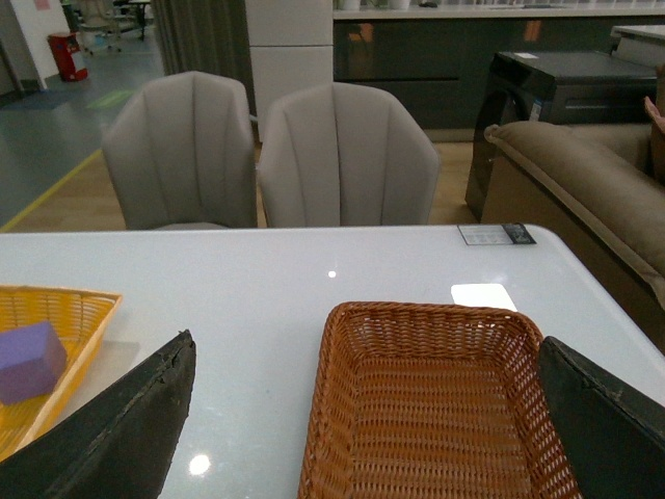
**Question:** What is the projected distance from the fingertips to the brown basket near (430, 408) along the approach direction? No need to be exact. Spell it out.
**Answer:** twenty-four centimetres

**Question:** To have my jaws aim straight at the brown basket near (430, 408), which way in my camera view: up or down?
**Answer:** down

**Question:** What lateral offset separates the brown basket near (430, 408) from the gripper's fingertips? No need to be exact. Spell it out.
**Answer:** ten centimetres right

